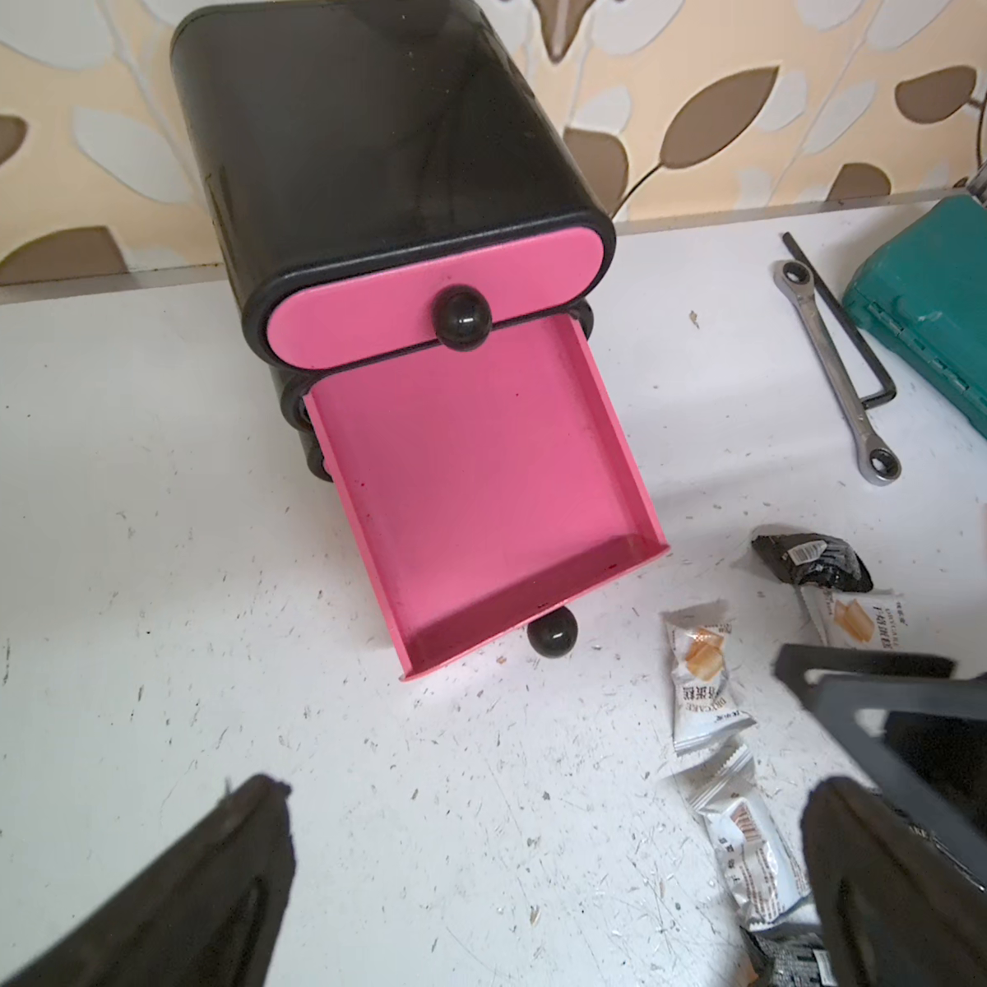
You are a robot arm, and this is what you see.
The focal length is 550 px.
how far is the packet at pixel (765,878) in front of gripper along the direction its pointing
A rough figure will do. Tell me briefly.
It's 13cm.
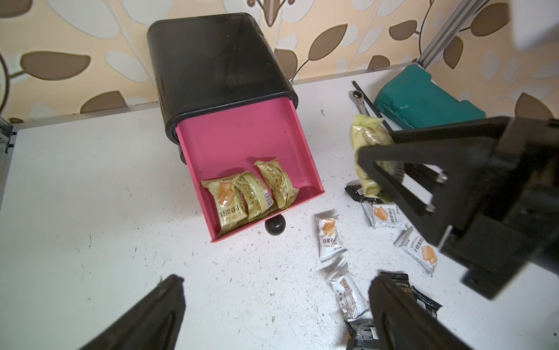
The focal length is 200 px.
how far is the white packet at pixel (410,241) in front of gripper along the direction its pointing
A rough figure will do. Tell me briefly.
It's 24cm.
